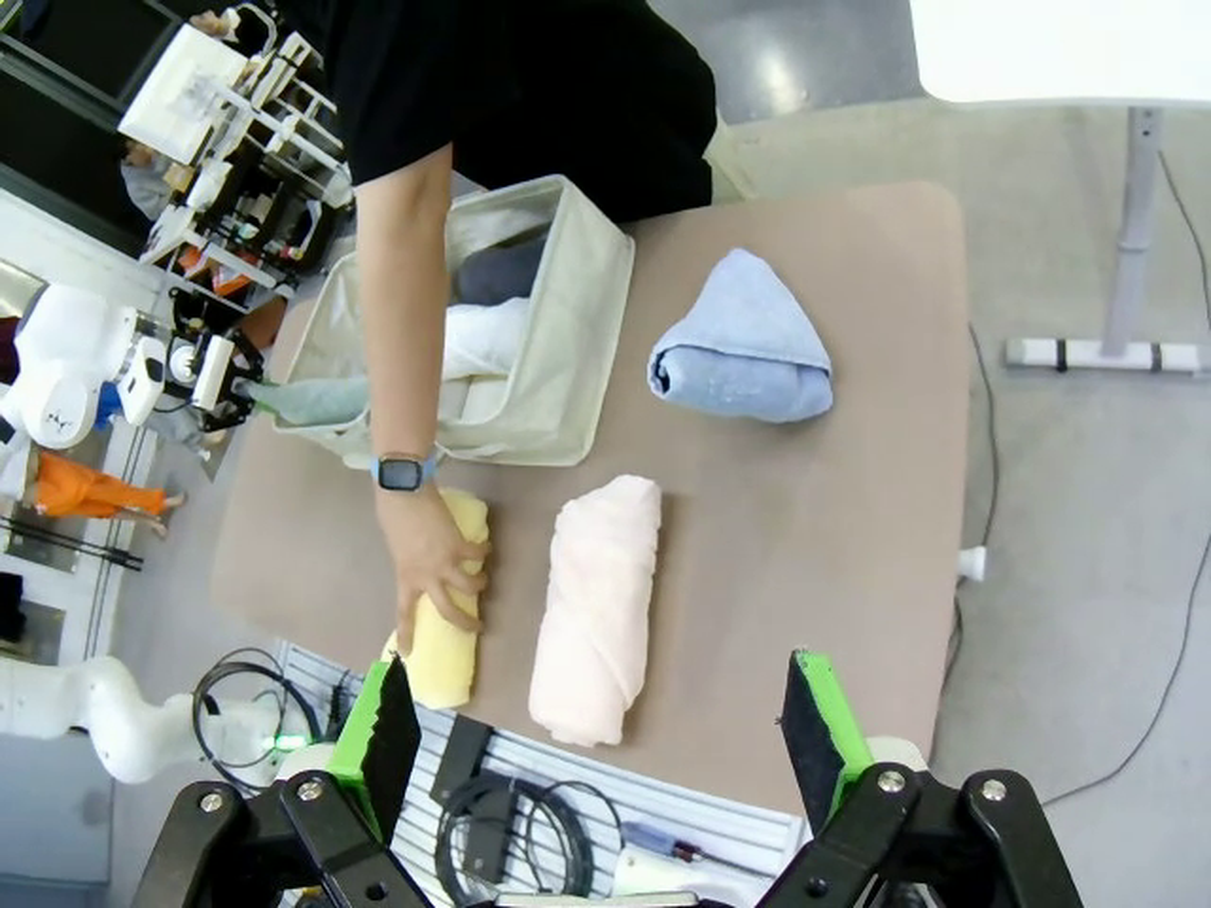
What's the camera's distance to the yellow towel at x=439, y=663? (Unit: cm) 67.8 cm.
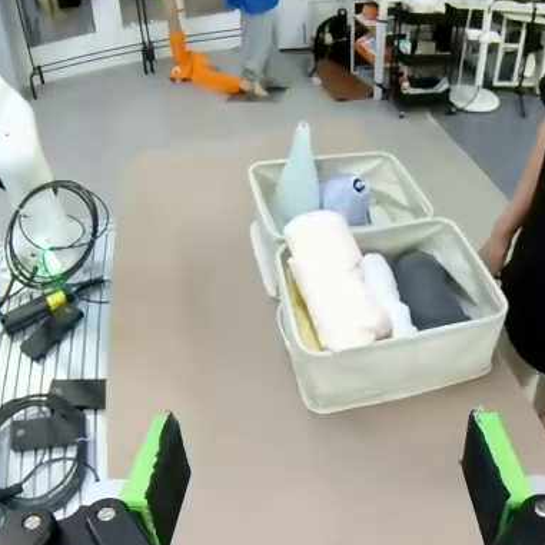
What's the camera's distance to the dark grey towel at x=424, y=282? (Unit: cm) 77.4 cm.
